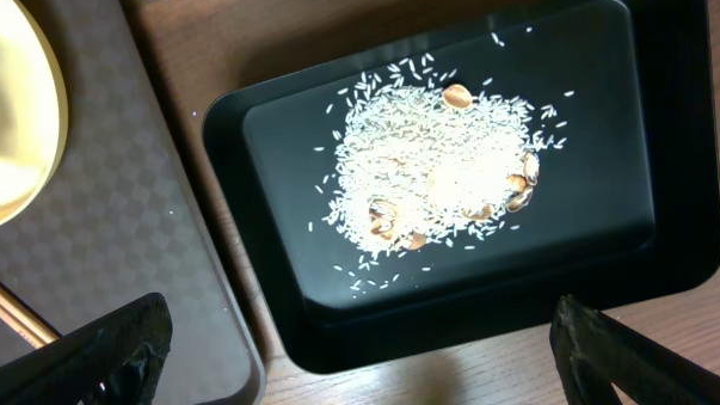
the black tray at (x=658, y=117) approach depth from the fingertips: 0.16 meters.
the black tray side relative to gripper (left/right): Right.
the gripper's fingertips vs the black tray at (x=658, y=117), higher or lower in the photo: Lower.
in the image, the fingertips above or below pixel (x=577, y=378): Above.
